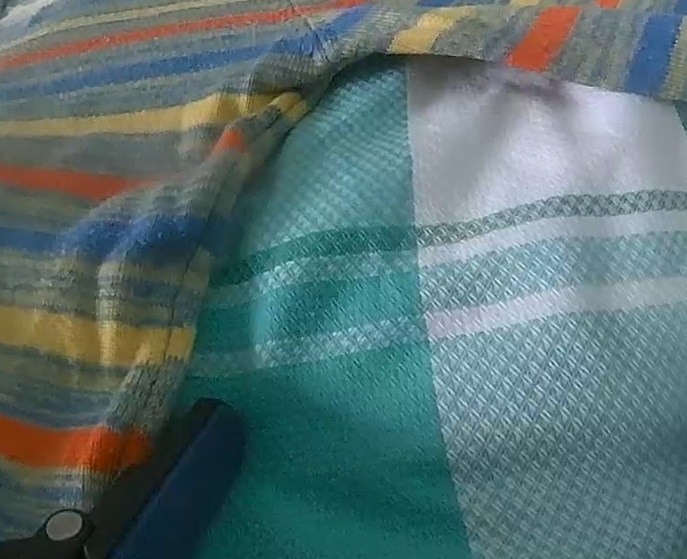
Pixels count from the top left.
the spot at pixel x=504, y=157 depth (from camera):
119 mm
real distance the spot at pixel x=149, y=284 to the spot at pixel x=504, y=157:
82 mm
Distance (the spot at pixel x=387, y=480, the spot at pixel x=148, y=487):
37 mm
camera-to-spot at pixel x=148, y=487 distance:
77 mm
